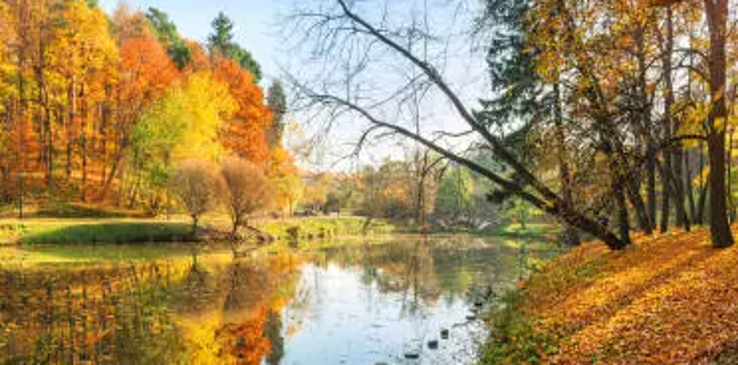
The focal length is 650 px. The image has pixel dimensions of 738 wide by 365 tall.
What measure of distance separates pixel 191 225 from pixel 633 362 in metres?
41.8

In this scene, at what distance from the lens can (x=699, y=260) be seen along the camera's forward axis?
16.3 meters

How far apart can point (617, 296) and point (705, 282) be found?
1.74m

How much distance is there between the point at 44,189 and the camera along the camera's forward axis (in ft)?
176

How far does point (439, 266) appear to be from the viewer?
116 feet

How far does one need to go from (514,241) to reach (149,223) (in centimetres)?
3253

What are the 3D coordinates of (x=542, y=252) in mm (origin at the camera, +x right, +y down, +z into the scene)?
(11802, 4838, 44146)

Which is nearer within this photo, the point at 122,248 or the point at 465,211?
the point at 122,248

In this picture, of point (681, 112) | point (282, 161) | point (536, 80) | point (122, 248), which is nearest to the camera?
point (681, 112)

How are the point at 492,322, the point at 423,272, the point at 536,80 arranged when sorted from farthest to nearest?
1. the point at 423,272
2. the point at 536,80
3. the point at 492,322

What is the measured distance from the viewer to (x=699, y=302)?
472 inches

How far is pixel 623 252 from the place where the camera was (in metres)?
20.1

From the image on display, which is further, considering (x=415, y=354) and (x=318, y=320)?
(x=318, y=320)

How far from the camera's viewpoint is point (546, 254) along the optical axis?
138 feet

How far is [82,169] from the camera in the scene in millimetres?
56886

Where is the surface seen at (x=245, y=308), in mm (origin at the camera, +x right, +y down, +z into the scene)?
(-4027, 4098, 20787)

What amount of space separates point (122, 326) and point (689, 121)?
573 inches

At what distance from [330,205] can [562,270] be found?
56.5 metres

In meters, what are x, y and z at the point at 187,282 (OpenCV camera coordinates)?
(-7.42, 4.11, 26.22)

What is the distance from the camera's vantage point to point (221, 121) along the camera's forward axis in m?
57.9

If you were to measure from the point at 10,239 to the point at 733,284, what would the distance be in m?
41.0

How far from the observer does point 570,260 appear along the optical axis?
78.3ft

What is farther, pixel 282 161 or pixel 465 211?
pixel 465 211
